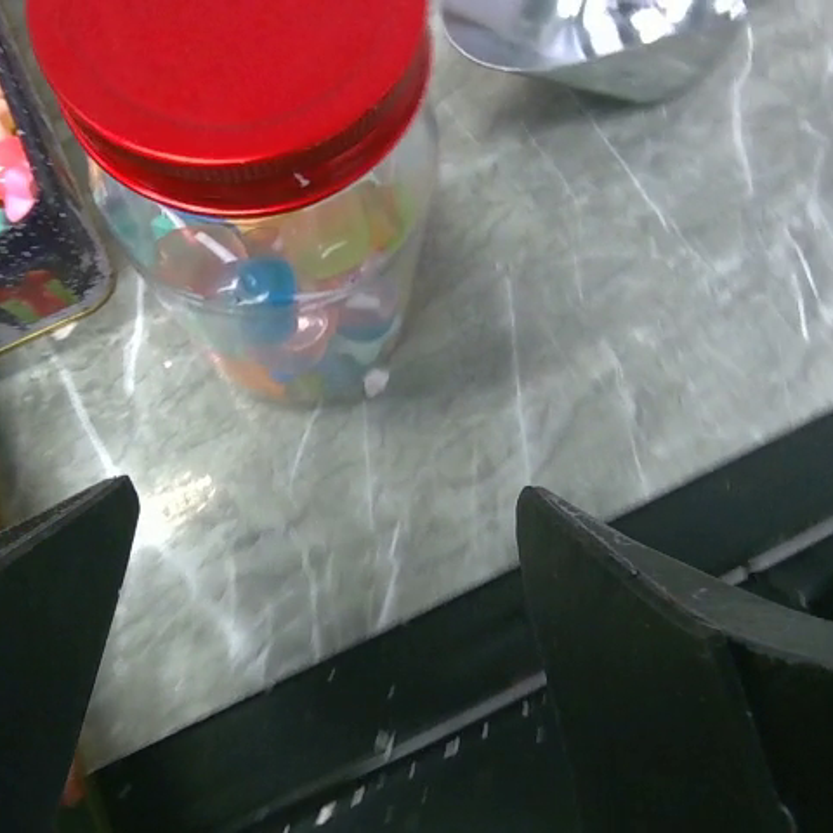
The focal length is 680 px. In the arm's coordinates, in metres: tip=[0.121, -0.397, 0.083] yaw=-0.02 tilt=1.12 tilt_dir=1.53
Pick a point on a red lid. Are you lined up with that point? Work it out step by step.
Red lid: at (226, 108)
Where the gripper would land, going straight down: (322, 528)
Error right in the picture ≈ -0.016 m
Error up in the picture ≈ 0.049 m
Picture right, in the arm's axes = (cos(yaw), sin(yaw)) = (cos(-0.02), sin(-0.02)) = (1.000, -0.020)
Picture up, in the arm's axes = (-sin(yaw), cos(yaw)) = (0.020, 1.000)
Move = error right × picture right + error up × picture up = -0.016 × (1.000, -0.020) + 0.049 × (0.020, 1.000) = (-0.015, 0.049) m
Goal = tip + move = (0.121, -0.397) + (-0.015, 0.049) = (0.106, -0.348) m
Length of the move = √((-0.015)² + 0.049²) = 0.051 m
Lined up (within 0.02 m)? 0.051 ≥ 0.02, so no
